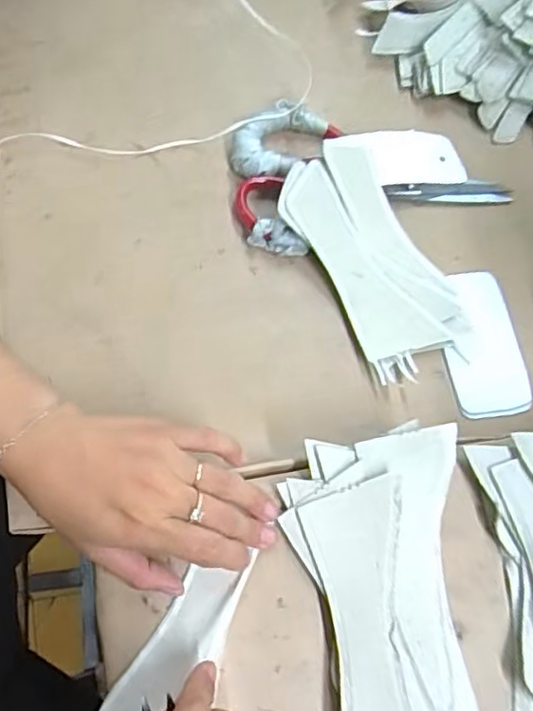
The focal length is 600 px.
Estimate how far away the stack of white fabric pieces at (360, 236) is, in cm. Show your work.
Endpoints: (323, 143), (440, 346)
True span ~ 17.1 cm
Apparent span = sqrt((440 - 323)**2 + (346 - 143)**2) = 234 px
Depth = focal length * true span / apparent span = 600 * 17.1 / 234 = 43.8 cm
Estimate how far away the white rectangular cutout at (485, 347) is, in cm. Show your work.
Endpoints: (458, 273), (501, 417)
True span ~ 11.1 cm
Apparent span = sqrt((501 - 458)**2 + (417 - 273)**2) = 150 px
Depth = focal length * true span / apparent span = 600 * 11.1 / 150 = 44.4 cm
